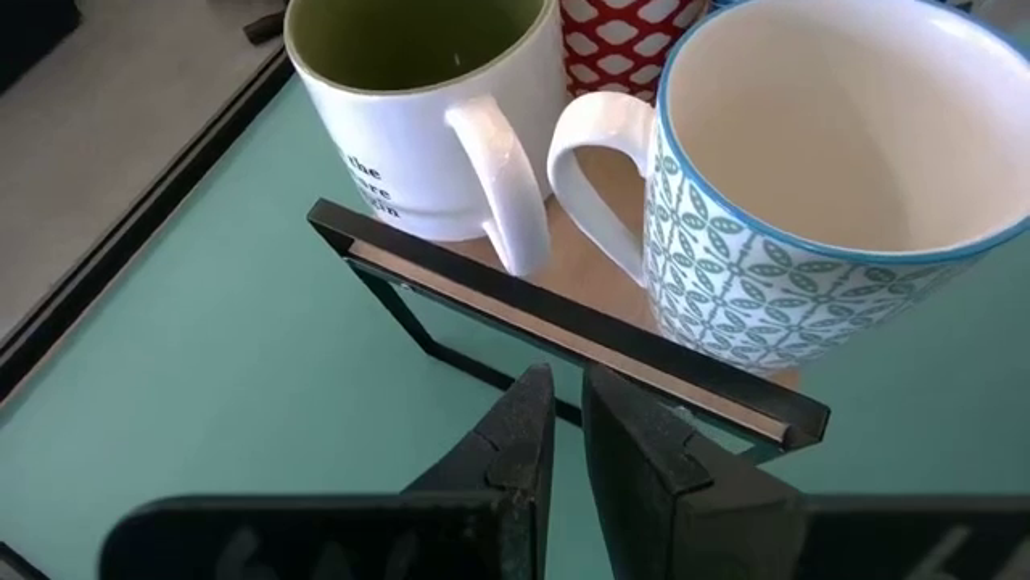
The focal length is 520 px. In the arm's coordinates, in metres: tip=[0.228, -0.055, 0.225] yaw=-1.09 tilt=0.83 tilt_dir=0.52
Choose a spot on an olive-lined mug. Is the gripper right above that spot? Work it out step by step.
Olive-lined mug: at (424, 113)
Spot straight below the gripper: (557, 502)
Offset right in the picture ≈ -0.041 m
Offset up in the picture ≈ 0.092 m
Picture right, in the arm's axes = (cos(yaw), sin(yaw)) = (cos(-1.09), sin(-1.09)) = (0.462, -0.887)
Picture up, in the arm's axes = (-sin(yaw), cos(yaw)) = (0.887, 0.462)
Move = offset right × picture right + offset up × picture up = -0.041 × (0.462, -0.887) + 0.092 × (0.887, 0.462) = (0.063, 0.079) m
New position = tip + move = (0.228, -0.055) + (0.063, 0.079) = (0.291, 0.024) m
Distance to move = √(0.063² + 0.079²) = 0.101 m
Lined up (within 0.02 m)? 0.101 ≥ 0.02, so no
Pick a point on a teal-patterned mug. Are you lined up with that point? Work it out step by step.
Teal-patterned mug: at (813, 178)
Spot straight below the gripper: (557, 502)
Offset right in the picture ≈ 0.079 m
Offset up in the picture ≈ 0.071 m
Picture right, in the arm's axes = (cos(yaw), sin(yaw)) = (cos(-1.09), sin(-1.09)) = (0.462, -0.887)
Picture up, in the arm's axes = (-sin(yaw), cos(yaw)) = (0.887, 0.462)
Move = offset right × picture right + offset up × picture up = 0.079 × (0.462, -0.887) + 0.071 × (0.887, 0.462) = (0.099, -0.037) m
New position = tip + move = (0.228, -0.055) + (0.099, -0.037) = (0.327, -0.092) m
Distance to move = √(0.099² + (-0.037)²) = 0.106 m
Lined up (within 0.02 m)? 0.106 ≥ 0.02, so no
